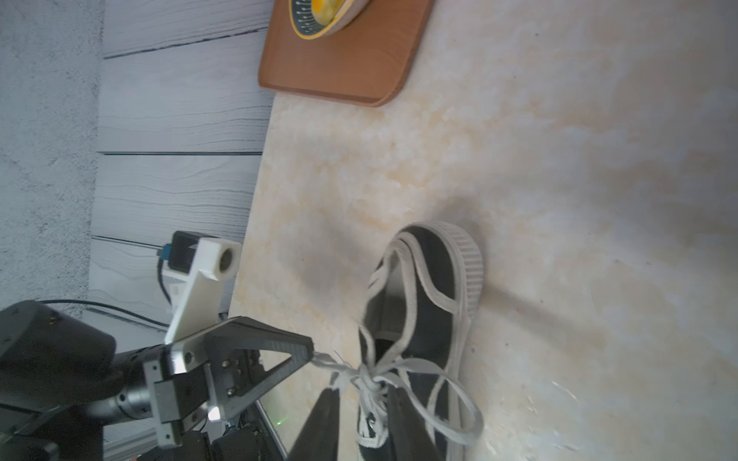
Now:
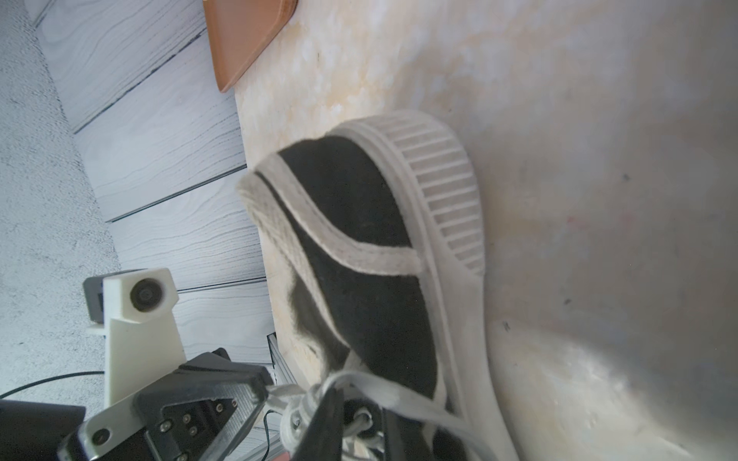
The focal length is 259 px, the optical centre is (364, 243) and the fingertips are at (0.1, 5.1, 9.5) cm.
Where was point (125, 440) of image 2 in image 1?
[204, 366]
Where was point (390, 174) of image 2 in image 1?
[455, 264]
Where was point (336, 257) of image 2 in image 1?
[428, 295]
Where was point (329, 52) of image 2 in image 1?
[403, 150]
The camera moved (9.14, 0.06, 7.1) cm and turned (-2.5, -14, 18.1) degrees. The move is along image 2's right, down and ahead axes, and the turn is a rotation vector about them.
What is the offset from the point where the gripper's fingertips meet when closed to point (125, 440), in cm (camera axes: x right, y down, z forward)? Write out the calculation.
In image 1: (204, 366)
Lens distortion: small
Without the rotation = (204, 366) rotated by (2.5, 14, -18.1) degrees = (320, 372)
Parallax in x = 320 − 125 = 195 px
Pixels from centre = 320 − 364 = -44 px
Depth = (focal length × move right − pixels from centre × move ahead) ÷ parallax = (259 × 9.14 − (-44) × 7.1) ÷ 195 = (2367.26 − (-312.4)) ÷ 195 = 2679.66 ÷ 195 = 13.7 cm
Right of the camera ≈ -12.7 cm
Down from the camera ≈ 9.7 cm
From the fingertips = (right, down, depth) − fingertips = (-12.7, 9.7, 13.7) − (0.1, 5.1, 9.5) = (-12.8, 4.6, 4.2) cm
Between the fingers? no
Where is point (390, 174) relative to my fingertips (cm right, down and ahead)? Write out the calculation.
In image 1: (455, 264)
Lens distortion: small
Without the rotation = (455, 264) rotated by (2.5, 14, -18.1) degrees = (534, 211)
Parallax in x = 534 − 390 = 144 px
Pixels from centre = 534 − 364 = 170 px
Depth = (focal length × move right − pixels from centre × move ahead) ÷ parallax = (259 × 9.14 − 170 × 7.1) ÷ 144 = (2367.26 − 1207) ÷ 144 = 1160.26 ÷ 144 = 8.1 cm
Right of the camera = (x − centre x) × depth ÷ focal length = (390 − 364) × 8.1 ÷ 259 = 0.8 cm
Down from the camera = (y − centre y) × depth ÷ focal length = (174 − 243) × 8.1 ÷ 259 = -2.2 cm
From the fingertips = (right, down, depth) − fingertips = (0.8, -2.2, 8.1) − (0.1, 5.1, 9.5) = (0.7, -7.3, -1.4) cm
Between the fingers? no
